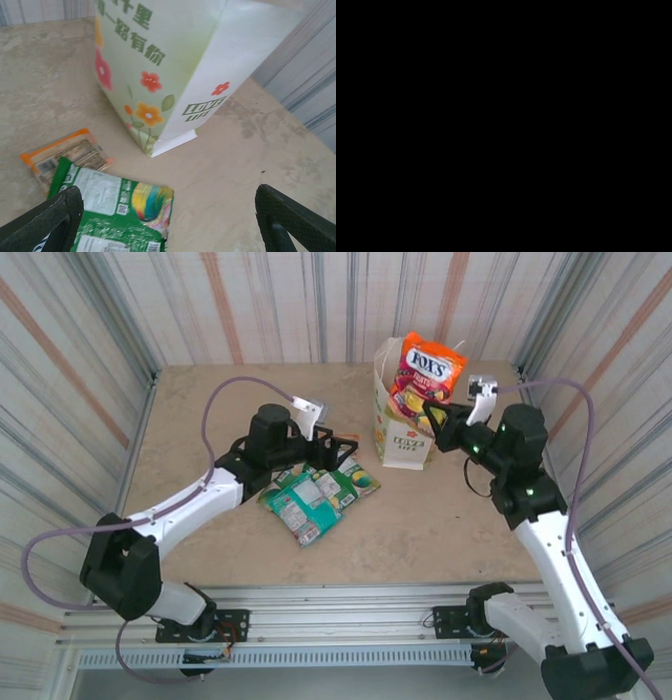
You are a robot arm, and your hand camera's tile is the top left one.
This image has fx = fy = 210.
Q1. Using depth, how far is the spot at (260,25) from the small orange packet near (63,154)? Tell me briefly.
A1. From the spot at (260,25) to the small orange packet near (63,154) it is 28.8 centimetres.

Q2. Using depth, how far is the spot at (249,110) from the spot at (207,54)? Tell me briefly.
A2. From the spot at (249,110) to the spot at (207,54) it is 35.8 centimetres.

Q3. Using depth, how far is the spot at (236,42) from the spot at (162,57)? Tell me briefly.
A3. From the spot at (236,42) to the spot at (162,57) it is 7.5 centimetres.

